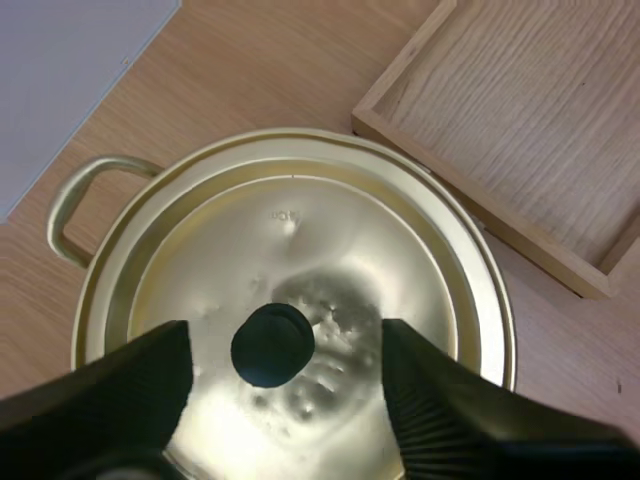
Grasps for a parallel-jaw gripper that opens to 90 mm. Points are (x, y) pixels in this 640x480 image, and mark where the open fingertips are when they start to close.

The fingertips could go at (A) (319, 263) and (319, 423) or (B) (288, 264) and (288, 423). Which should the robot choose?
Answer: B

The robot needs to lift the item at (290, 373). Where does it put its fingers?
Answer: [[259, 276], [304, 407]]

